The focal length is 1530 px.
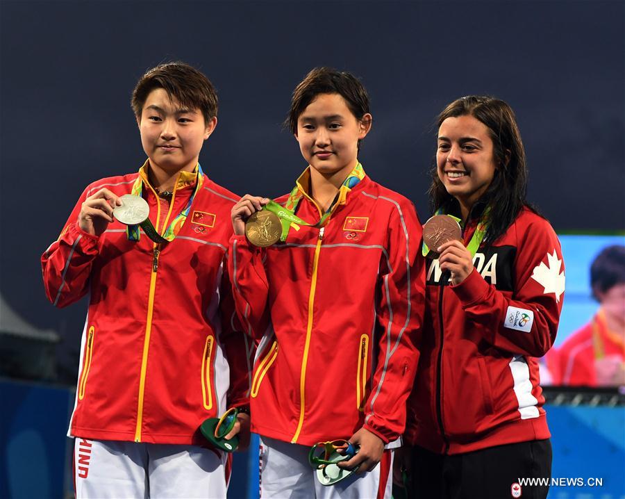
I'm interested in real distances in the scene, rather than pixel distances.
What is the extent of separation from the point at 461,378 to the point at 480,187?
2.52 ft

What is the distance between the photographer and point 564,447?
40.0 feet

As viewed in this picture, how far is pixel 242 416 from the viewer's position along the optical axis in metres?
5.26

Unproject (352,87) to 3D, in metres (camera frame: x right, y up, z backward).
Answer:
(0.14, 0.58, -5.45)

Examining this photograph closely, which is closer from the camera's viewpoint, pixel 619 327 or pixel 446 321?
pixel 446 321

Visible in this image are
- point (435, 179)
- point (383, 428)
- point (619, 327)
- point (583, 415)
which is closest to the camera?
point (383, 428)

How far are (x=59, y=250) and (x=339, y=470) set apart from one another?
1.26 metres

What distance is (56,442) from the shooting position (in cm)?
1440

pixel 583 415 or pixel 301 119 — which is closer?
pixel 301 119

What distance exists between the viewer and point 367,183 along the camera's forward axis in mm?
5469

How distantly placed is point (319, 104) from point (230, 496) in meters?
7.07

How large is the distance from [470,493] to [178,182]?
1.61 m

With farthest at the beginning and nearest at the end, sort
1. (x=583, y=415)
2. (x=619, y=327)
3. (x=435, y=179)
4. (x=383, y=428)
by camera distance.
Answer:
(x=619, y=327) → (x=583, y=415) → (x=435, y=179) → (x=383, y=428)

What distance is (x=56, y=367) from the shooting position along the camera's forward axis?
55.7ft

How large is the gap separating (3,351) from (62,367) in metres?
0.68

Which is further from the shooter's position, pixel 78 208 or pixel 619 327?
pixel 619 327

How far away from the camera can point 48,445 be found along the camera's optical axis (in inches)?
563

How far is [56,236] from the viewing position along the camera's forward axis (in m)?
20.9

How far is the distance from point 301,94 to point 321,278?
726 millimetres

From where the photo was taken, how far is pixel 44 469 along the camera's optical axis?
14.2 metres

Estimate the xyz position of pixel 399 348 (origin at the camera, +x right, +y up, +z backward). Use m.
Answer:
(0.28, -0.32, -4.92)

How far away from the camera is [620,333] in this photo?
61.6ft

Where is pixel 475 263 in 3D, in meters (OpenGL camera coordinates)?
(0.55, -0.05, -5.12)
